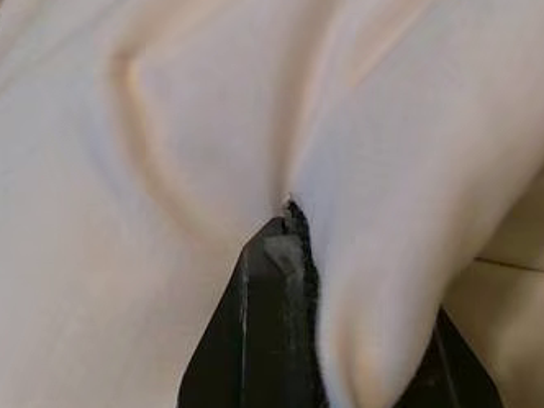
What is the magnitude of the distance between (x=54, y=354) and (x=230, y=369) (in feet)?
0.14

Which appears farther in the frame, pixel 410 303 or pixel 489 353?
pixel 489 353

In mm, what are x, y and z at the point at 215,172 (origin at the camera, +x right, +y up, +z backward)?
(-9, 5, -110)

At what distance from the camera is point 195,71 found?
11.9 cm

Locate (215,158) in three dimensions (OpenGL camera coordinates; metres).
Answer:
(-0.009, 0.008, -0.111)

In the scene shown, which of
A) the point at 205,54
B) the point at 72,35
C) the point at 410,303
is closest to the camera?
the point at 410,303

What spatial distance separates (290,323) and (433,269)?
16mm

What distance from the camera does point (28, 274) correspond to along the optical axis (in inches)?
4.39

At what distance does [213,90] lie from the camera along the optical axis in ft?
0.38

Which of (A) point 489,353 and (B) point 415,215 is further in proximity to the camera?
(A) point 489,353

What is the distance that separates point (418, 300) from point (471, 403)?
0.01 meters

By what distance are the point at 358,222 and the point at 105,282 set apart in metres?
0.05

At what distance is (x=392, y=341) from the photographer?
6.8cm

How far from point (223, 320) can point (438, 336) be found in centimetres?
2.5

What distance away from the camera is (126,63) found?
0.13 meters

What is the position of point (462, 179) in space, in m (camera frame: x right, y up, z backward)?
(0.021, 0.003, -0.073)

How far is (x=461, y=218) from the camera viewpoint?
0.07m

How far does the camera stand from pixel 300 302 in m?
0.07

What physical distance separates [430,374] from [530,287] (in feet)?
0.11

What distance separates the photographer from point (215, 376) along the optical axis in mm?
71

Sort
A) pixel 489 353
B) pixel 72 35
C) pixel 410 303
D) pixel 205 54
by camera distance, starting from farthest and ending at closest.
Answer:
pixel 72 35, pixel 205 54, pixel 489 353, pixel 410 303

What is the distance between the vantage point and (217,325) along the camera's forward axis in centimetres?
7.6

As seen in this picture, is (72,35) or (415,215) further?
(72,35)
